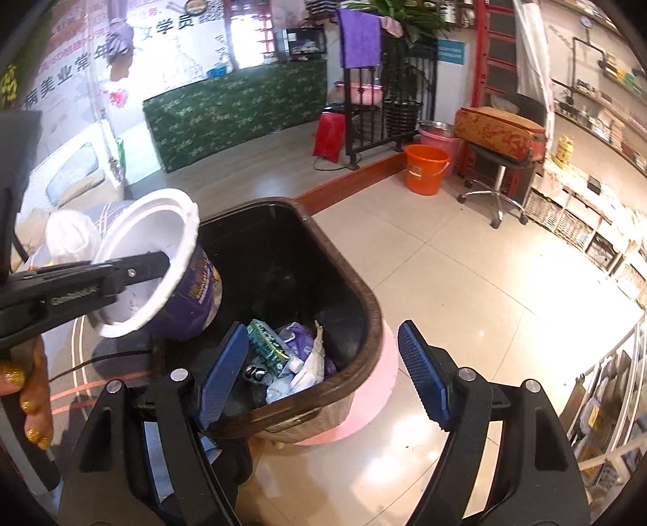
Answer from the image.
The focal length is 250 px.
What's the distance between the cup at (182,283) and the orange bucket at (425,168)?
1.506 m
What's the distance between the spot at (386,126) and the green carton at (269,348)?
1.738 m
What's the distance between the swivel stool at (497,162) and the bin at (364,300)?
1.296 m
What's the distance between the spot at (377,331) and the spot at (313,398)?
0.072 m
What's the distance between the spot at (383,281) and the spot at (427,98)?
1.728 m
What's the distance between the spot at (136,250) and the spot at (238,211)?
0.232 m
